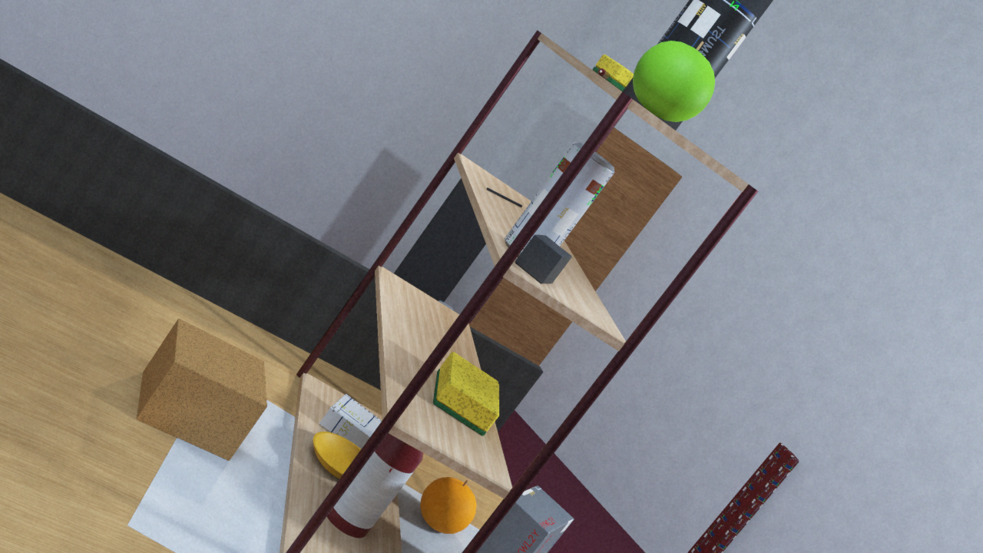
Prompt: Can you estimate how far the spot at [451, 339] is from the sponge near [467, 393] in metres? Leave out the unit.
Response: 0.17

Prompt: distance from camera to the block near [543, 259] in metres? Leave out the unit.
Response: 1.08

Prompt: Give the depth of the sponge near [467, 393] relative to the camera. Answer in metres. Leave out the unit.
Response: 1.21

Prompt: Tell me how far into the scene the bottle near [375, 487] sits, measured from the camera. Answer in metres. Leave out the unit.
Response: 1.25

